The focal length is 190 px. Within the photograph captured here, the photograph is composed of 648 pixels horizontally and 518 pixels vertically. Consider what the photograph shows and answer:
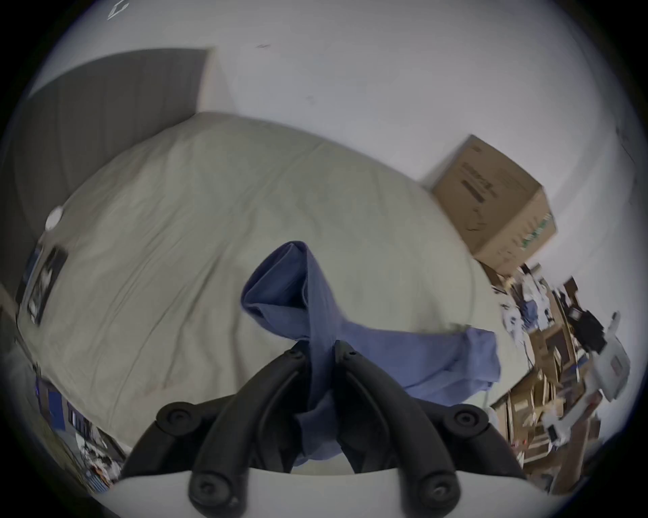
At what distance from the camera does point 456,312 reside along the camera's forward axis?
1.402ft

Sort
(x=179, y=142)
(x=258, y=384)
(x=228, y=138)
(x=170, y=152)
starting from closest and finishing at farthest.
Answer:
(x=258, y=384)
(x=170, y=152)
(x=179, y=142)
(x=228, y=138)

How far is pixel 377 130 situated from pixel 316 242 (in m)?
0.88

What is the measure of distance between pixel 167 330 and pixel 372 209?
56.0cm

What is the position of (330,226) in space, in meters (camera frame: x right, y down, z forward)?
(0.014, -0.075, 0.424)

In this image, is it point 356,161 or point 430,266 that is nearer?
point 430,266

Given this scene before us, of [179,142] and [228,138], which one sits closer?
[179,142]

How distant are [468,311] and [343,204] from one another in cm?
48.9

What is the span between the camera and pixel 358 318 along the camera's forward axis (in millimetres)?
311

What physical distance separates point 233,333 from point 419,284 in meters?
0.41

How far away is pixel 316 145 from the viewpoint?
0.75 metres

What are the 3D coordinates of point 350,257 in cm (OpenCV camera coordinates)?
(5.2, -0.4, 38.7)

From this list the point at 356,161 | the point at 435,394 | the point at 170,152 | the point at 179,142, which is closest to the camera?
the point at 435,394

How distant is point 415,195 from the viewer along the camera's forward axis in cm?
85.1

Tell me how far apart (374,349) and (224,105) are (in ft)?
4.02

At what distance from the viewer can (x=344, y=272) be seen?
35.9cm

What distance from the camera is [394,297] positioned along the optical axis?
369 mm

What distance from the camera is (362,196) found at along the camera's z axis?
58.3 cm

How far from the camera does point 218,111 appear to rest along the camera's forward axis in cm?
72.8

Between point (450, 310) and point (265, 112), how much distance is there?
115.7cm

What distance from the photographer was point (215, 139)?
1.674 ft

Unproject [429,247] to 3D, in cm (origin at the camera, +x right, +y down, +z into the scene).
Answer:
(34.1, -4.1, 56.6)

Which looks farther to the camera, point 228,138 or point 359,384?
point 228,138
